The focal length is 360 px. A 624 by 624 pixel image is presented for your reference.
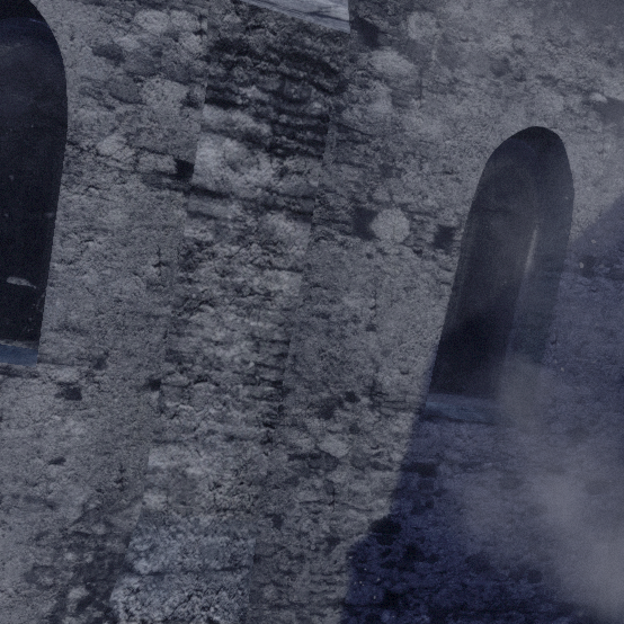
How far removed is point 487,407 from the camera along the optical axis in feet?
12.3

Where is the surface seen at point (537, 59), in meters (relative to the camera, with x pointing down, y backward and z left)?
(-2.19, -2.94, -1.95)

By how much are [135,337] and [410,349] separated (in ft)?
7.50

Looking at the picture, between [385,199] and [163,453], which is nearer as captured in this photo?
[163,453]

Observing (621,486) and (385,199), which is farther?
(621,486)

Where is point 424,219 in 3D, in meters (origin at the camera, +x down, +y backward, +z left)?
(-0.81, -3.03, -0.97)

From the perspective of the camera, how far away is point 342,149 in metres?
2.88

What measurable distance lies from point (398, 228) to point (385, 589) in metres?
3.33

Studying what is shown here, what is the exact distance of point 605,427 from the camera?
3519 millimetres

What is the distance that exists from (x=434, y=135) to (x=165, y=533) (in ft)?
10.9

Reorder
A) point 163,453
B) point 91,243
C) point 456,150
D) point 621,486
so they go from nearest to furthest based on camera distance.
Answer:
point 163,453, point 91,243, point 456,150, point 621,486

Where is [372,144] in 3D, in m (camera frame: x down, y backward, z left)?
(-1.39, -2.90, -0.50)

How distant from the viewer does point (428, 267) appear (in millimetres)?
3097

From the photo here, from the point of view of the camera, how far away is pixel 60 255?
9.09ft

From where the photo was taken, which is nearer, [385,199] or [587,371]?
[385,199]

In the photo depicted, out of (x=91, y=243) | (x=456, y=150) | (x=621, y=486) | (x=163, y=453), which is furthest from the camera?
(x=621, y=486)

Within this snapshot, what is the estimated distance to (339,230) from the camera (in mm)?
2970

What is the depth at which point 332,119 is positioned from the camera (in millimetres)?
2838

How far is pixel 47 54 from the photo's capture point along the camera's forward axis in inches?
114

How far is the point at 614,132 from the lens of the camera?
311 centimetres

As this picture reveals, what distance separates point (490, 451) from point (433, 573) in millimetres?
1293

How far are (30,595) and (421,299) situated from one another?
4.03 m

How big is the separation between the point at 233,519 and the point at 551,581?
3.66 meters
